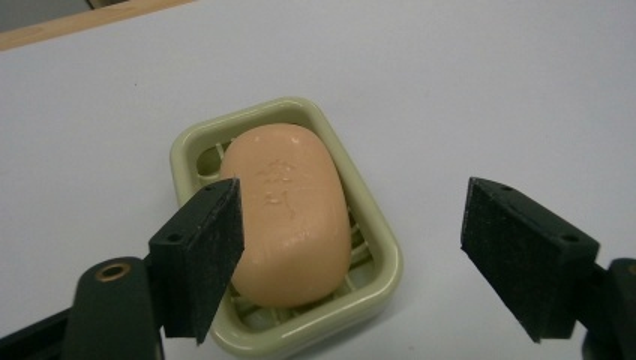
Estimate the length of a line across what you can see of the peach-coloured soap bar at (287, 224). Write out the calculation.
Actual span ≈ 8.3 cm
Edges: (277, 123), (296, 306)
Apparent span = √((296 − 277)² + (306 − 123)²) = 184 px
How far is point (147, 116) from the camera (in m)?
0.224
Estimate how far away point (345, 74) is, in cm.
24.2
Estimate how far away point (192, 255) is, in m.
0.067
